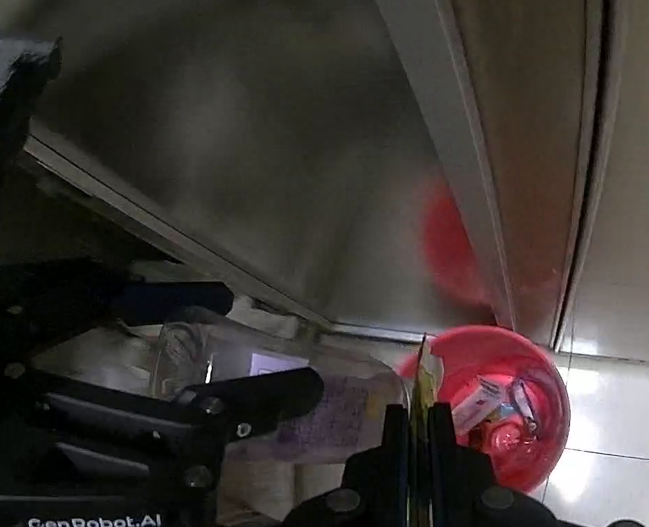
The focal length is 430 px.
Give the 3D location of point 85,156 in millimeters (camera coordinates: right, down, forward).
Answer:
(-177, -79, 265)

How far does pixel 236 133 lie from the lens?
212 millimetres

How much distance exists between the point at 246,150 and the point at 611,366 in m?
0.625

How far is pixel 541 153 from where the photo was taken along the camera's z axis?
0.526 ft

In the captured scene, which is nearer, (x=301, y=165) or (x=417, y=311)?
(x=301, y=165)

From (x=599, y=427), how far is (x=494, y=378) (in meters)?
0.205

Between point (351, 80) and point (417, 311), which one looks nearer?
point (351, 80)

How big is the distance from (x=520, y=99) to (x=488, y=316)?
38.3cm

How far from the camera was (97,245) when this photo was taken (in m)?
0.507

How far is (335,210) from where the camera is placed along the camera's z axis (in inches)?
10.98

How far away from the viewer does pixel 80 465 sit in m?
0.084

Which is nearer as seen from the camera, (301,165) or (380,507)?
(380,507)

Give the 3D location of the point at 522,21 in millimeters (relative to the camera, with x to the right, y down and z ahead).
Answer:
(55, -76, 103)

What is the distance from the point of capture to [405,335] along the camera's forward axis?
26.06 inches

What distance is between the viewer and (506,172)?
18.1 cm

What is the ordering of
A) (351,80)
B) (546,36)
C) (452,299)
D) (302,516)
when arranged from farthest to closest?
(452,299)
(351,80)
(546,36)
(302,516)

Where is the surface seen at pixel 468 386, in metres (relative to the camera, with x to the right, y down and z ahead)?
(0.206, 0.179, 0.565)

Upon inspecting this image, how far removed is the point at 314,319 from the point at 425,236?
404mm

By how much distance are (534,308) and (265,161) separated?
0.289m

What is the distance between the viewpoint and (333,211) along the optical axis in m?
0.282

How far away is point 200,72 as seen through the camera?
16.8cm

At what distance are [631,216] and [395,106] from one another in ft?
0.437

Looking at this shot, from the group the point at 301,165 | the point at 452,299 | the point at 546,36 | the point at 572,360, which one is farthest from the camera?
the point at 572,360
